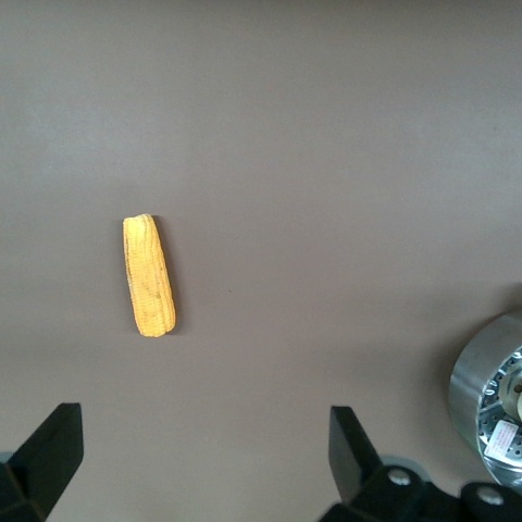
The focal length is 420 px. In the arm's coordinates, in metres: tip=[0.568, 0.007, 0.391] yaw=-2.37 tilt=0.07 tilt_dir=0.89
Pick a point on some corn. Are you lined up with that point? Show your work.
Corn: pixel (146, 271)
Spot straight below the gripper: (246, 271)
Error right in the picture ≈ -0.121 m
Error up in the picture ≈ 0.006 m
Picture right, in the arm's axes = (cos(yaw), sin(yaw)) = (cos(-2.37), sin(-2.37)) = (-0.717, -0.697)
Picture up, in the arm's axes = (-sin(yaw), cos(yaw)) = (0.697, -0.717)
Move = error right * picture right + error up * picture up = -0.121 * (-0.717, -0.697) + 0.006 * (0.697, -0.717) = (0.091, 0.080) m
Target = tip + move = (0.568, 0.007) + (0.091, 0.080) = (0.659, 0.087) m
Distance to move = sqrt(0.091^2 + 0.080^2) = 0.121 m
Lined up (within 0.02 m)? 0.121 >= 0.02, so no
